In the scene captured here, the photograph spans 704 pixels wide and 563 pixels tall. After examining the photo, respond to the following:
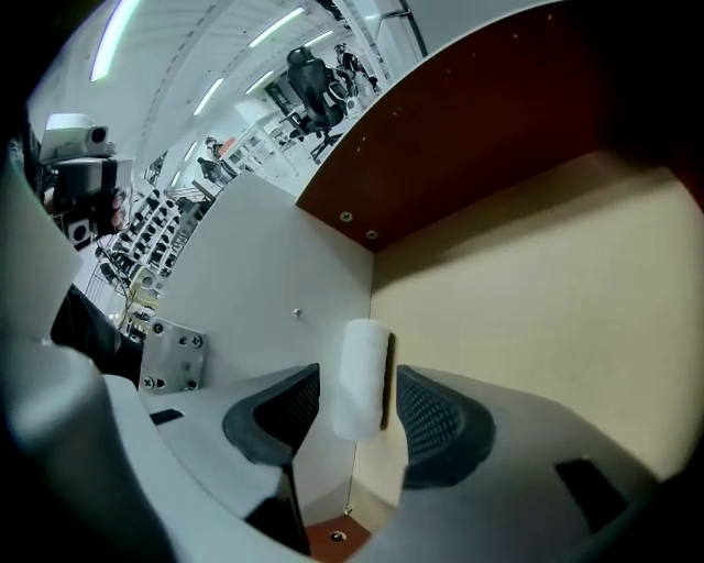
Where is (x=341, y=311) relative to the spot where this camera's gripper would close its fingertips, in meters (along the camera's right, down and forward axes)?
(-0.001, -0.030, 0.019)

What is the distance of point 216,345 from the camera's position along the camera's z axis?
0.072 m

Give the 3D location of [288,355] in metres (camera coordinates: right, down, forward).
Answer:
(-0.039, 0.046, 0.094)

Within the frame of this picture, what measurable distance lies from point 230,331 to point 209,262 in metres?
0.042

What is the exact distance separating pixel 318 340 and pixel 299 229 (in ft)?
0.271

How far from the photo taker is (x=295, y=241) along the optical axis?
116 millimetres

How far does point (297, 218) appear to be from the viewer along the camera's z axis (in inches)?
4.79

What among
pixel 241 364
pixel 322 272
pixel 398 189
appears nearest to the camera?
pixel 241 364

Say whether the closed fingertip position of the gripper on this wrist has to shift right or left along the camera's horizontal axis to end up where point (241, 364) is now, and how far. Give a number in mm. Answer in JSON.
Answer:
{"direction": "left", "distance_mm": 56}

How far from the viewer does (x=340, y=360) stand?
113 millimetres

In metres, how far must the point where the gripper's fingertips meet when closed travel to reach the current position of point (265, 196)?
0.132

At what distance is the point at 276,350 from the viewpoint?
0.091m

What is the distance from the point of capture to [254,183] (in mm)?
106

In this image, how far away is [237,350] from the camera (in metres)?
0.078

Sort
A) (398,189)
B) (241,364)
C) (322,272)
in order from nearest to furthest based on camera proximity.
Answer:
(241,364)
(398,189)
(322,272)

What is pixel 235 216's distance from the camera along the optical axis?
9.3 centimetres

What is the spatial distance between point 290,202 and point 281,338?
0.102 metres

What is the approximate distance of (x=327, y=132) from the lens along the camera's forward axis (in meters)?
1.369

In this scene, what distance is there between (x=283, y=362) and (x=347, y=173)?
126 mm

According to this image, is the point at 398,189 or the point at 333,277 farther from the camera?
the point at 333,277

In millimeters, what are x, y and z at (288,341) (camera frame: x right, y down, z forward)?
(-40, 37, 97)

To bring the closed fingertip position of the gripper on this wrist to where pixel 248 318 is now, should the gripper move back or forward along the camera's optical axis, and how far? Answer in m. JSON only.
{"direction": "back", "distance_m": 0.021}

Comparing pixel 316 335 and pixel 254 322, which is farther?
pixel 316 335

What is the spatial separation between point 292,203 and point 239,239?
0.169 ft

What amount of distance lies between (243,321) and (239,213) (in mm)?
71

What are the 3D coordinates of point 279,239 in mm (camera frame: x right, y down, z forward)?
(-51, -30, 109)

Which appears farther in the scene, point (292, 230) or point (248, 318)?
point (292, 230)
